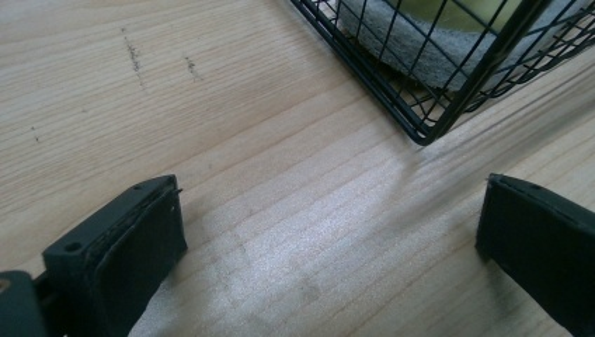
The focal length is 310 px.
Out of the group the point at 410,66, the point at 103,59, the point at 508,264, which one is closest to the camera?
the point at 508,264

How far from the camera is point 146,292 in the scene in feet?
0.227

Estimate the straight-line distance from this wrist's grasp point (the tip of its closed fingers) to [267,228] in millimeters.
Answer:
27

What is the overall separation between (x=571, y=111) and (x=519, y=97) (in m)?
0.019

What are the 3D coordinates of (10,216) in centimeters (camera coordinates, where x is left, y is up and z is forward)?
(9.6, -1.6, 10.1)

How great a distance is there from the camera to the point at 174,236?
80mm

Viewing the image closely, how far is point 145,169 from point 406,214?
92 millimetres

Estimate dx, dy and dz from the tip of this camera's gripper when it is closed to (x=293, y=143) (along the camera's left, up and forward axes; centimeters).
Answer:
(1.1, 1.7, 0.0)

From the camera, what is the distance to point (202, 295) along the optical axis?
91 mm

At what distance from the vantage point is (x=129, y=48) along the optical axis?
0.135 metres

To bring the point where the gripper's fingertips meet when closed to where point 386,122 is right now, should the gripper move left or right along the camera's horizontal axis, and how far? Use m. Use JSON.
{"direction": "right", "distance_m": 0.025}

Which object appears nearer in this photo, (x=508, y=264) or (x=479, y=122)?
(x=508, y=264)

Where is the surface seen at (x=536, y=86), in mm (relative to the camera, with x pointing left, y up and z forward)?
(-99, 34, 126)

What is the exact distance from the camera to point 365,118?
4.68 inches

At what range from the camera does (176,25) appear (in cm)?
14.2

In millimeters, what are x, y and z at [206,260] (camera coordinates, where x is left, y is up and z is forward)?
(28, -29, 95)

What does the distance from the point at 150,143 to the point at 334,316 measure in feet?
0.288

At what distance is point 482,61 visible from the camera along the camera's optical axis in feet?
0.236

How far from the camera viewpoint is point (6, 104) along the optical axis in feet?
0.397

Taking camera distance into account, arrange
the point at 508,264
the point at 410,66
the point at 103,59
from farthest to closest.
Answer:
the point at 103,59
the point at 410,66
the point at 508,264

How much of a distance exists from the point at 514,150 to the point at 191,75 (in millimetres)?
131

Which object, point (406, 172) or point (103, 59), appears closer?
point (406, 172)

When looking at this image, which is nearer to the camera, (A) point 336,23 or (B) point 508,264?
(B) point 508,264

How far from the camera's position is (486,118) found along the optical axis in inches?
4.68

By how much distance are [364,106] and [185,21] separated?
0.094 m

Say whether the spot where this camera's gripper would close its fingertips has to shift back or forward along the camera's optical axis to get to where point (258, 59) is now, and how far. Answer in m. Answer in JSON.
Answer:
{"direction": "forward", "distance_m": 0.019}

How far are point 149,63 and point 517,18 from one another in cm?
13.0
